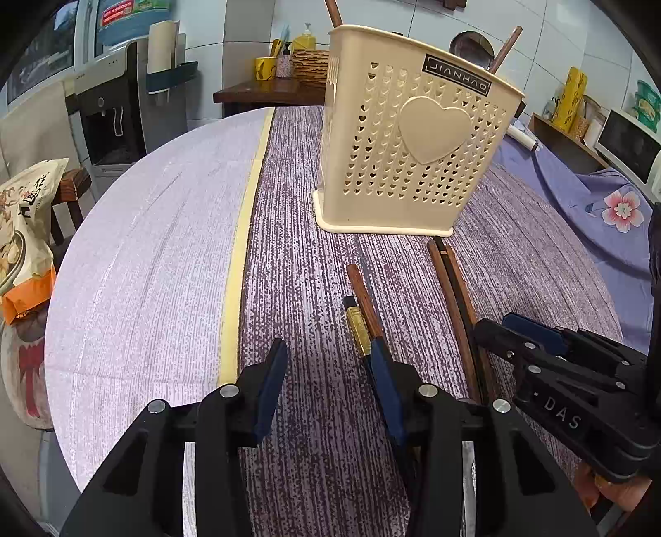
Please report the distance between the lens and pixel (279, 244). 19 cm
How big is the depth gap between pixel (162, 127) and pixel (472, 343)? 45 cm
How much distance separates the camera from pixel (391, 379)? 8 cm
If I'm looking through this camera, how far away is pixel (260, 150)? 28 cm
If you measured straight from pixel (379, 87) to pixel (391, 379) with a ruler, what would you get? 15 cm
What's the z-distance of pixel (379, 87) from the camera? 11 cm
